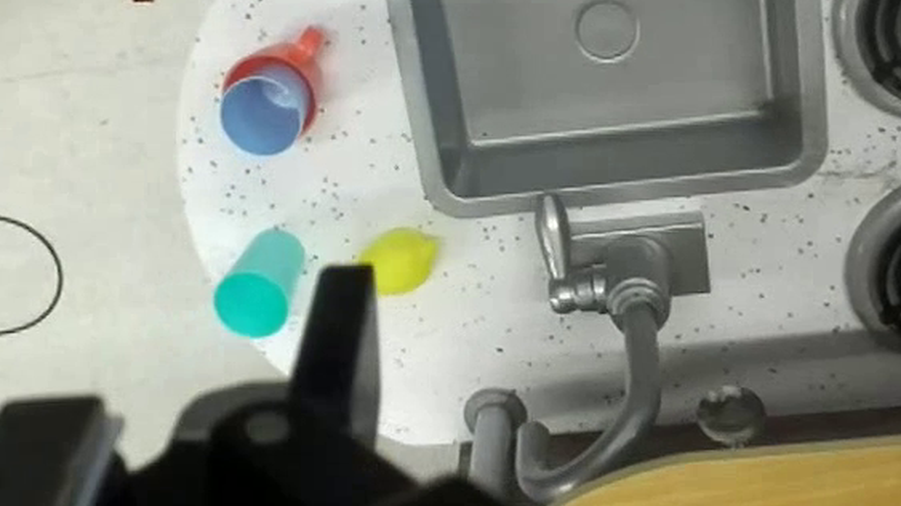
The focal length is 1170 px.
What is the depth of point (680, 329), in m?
0.767
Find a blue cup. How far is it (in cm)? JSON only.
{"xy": [253, 292], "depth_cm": 70.9}
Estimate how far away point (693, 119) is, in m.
0.778
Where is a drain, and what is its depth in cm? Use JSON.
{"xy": [608, 28], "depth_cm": 76.1}
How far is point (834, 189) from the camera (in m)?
0.723
